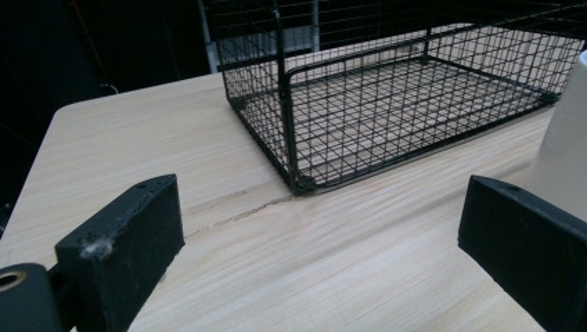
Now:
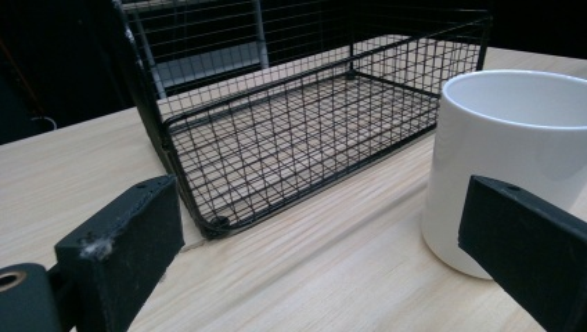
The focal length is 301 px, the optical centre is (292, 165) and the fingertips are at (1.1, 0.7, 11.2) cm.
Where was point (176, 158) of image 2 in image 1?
[291, 108]
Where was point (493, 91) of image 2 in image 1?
out of view
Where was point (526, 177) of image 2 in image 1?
out of view
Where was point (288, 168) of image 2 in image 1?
[369, 139]
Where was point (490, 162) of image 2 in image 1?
out of view
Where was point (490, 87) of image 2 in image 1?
out of view
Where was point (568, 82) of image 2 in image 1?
out of view
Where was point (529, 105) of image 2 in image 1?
out of view
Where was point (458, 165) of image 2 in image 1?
out of view
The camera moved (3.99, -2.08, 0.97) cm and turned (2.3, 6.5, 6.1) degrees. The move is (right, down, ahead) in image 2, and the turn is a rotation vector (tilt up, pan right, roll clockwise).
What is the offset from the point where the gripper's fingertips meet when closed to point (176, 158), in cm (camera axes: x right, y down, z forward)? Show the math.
Same point in image 1: (291, 108)
Lens distortion: small
Corrected for the turn = (291, 108) rotated by (-2.3, -6.5, -6.1) degrees = (251, 122)
Parallax in x = 251 - 176 = 75 px
Pixels from centre = 251 - 292 = -41 px
Depth = (focal length · move right - pixels from centre · move ahead) / parallax = (301 · 3.99 - (-41) · 0.97) / 75 = (1200.99 - (-39.77)) / 75 = 1240.76 / 75 = 16.5 cm
Right of the camera = (x - centre x) · depth / focal length = (176 - 292) · 16.5 / 301 = -6.4 cm
Down from the camera = (y - centre y) · depth / focal length = (158 - 165) · 16.5 / 301 = -0.4 cm
From the fingertips = (right, down, depth) - fingertips = (-6.4, -0.4, 16.5) - (1.1, 0.7, 11.2) = (-7.5, -1.1, 5.3) cm
Would the fingertips close on that exact spot? no
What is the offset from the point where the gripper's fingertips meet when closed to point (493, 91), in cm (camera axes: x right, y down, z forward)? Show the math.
Same point in image 1: out of view, so can't triangulate
Depth ≈ 17.2 cm
Right of the camera ≈ 11.7 cm
Down from the camera ≈ -4.3 cm
From the fingertips = (right, down, depth) - fingertips = (11.7, -4.3, 17.2) - (1.1, 0.7, 11.2) = (10.6, -5.0, 6.0) cm
Would the fingertips close on that exact spot? no
